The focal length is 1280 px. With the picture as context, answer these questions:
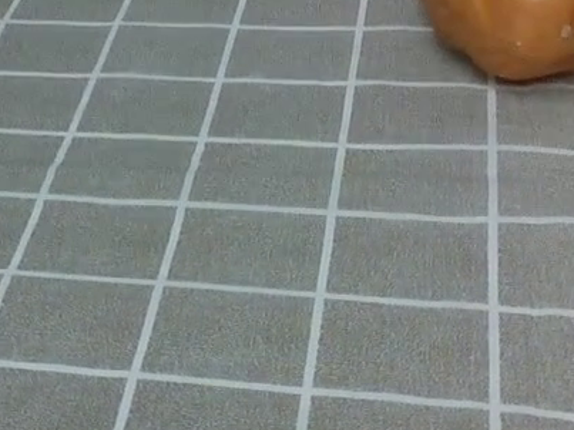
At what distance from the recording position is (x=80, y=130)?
403mm

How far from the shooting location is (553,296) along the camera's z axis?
345 millimetres

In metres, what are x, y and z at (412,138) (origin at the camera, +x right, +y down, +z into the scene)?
(0.037, -0.023, 0.402)

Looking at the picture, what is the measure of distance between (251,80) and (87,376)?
0.147m

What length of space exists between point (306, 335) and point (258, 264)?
0.102 feet

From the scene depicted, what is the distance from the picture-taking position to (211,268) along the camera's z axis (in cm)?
34.9

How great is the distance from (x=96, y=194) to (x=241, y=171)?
0.044 meters

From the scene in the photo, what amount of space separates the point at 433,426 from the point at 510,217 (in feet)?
0.281

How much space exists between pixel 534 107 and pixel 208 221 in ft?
0.375

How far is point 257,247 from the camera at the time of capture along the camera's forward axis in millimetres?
357

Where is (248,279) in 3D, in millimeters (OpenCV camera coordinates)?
(-10, 17, 346)

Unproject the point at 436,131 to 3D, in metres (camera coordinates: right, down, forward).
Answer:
(0.045, -0.025, 0.405)

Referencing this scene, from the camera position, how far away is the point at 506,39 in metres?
0.402

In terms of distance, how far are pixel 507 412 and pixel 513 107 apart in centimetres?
13.3

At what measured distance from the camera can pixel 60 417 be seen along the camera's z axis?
302 millimetres

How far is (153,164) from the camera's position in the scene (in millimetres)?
388

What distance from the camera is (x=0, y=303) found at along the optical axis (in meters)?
0.334

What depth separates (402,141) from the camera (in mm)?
400
